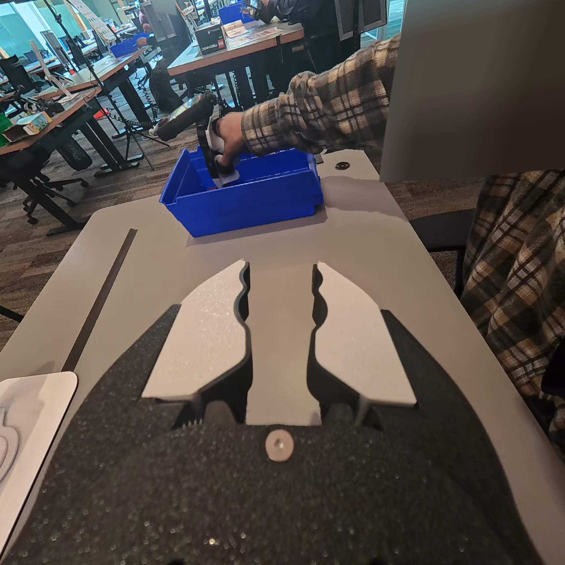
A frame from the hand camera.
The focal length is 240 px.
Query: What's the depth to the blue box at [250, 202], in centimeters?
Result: About 43.8 centimetres.
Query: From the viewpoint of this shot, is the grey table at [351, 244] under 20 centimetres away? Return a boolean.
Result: False
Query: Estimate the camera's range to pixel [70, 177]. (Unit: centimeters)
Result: About 296.7 centimetres.
